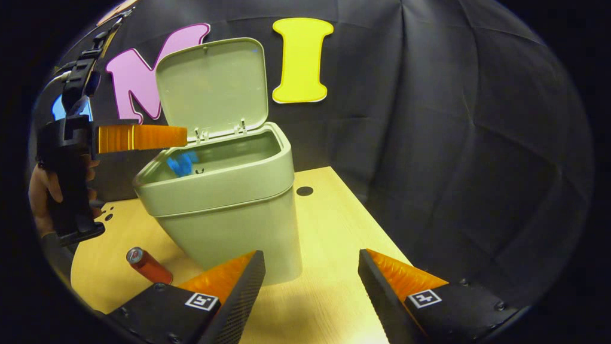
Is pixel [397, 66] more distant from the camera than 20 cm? yes
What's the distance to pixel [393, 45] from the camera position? 45 cm
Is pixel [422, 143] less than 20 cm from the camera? no
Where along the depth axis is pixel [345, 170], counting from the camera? 73 cm
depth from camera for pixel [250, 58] 25 cm
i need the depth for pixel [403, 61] 48 cm
